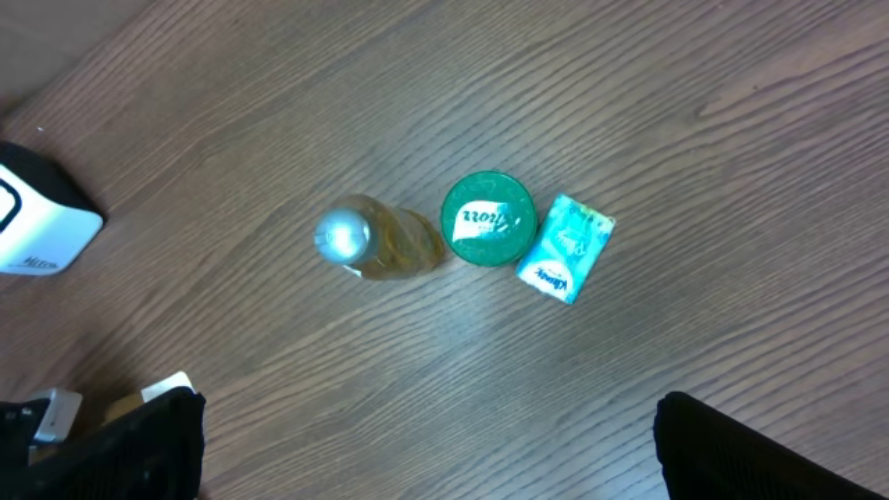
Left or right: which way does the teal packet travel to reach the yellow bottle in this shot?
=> left
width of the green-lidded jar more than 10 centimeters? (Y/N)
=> N
